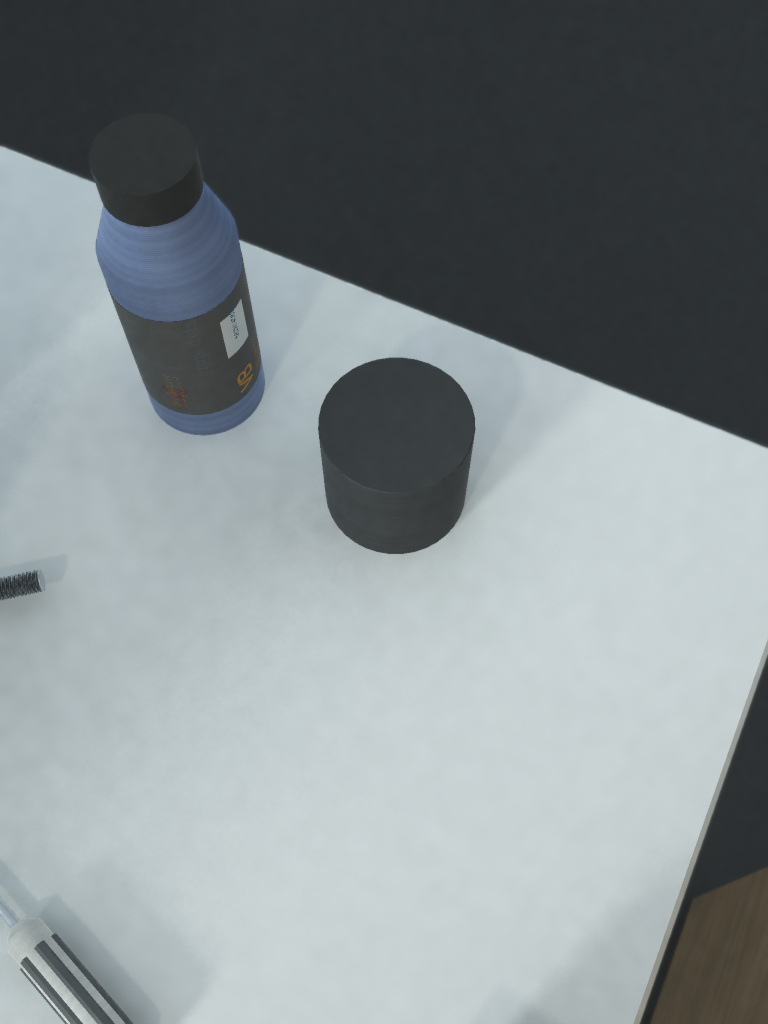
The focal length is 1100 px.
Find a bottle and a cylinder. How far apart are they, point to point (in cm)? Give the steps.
Bottle: at (176, 275), depth ≈ 32.5 cm
Cylinder: at (396, 453), depth ≈ 34.7 cm
Offset across the image ≈ 8.3 cm
Depth offset = 34.7 − 32.5 = 2.2 cm
Distance = √(offset across the image² + depth offset²) = √(8.3² + 2.2²) = 8.6 cm
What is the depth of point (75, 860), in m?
0.341
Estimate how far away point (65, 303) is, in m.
0.431
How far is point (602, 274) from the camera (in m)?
1.463
